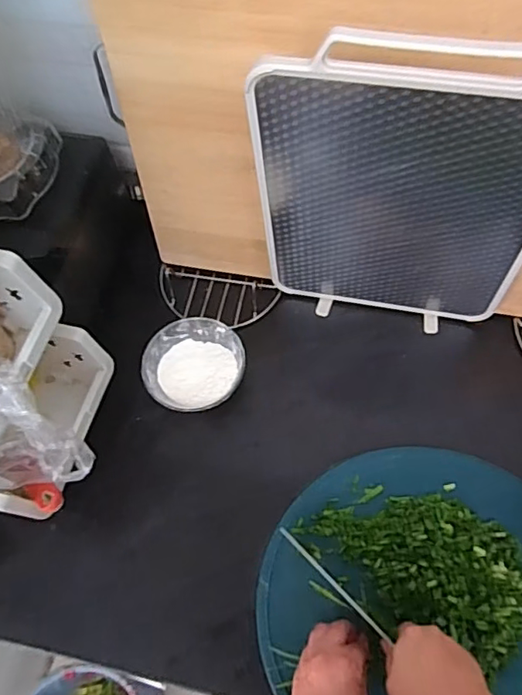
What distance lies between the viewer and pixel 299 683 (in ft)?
1.610

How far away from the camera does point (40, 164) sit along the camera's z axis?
628 millimetres

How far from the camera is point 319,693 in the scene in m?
0.463

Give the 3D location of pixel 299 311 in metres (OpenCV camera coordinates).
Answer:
(0.054, -0.049, 0.718)

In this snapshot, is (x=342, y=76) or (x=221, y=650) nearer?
(x=342, y=76)

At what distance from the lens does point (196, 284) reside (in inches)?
30.16

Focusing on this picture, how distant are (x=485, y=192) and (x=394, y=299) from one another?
232 mm

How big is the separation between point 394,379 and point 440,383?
60 mm

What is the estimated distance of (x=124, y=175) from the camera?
2.460ft

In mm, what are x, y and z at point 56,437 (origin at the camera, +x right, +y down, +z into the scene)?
(-172, 76, 473)

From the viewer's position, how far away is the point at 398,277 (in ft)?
2.149

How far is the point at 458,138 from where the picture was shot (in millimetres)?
443

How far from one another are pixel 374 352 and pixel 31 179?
1.501 ft

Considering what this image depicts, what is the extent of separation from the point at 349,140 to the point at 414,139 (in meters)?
0.057

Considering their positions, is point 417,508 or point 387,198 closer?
point 387,198

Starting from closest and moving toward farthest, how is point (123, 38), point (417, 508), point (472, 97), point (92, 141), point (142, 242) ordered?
1. point (472, 97)
2. point (123, 38)
3. point (417, 508)
4. point (92, 141)
5. point (142, 242)

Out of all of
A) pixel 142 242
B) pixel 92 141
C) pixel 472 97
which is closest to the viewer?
pixel 472 97

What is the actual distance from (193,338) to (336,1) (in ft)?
1.327

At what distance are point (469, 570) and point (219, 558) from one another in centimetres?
26.7

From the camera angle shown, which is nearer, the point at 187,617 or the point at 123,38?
the point at 123,38

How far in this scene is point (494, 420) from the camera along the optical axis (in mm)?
669

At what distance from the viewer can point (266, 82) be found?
1.446 ft

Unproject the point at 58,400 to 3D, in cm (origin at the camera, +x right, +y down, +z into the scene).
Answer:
(-25.2, 6.5, 69.9)
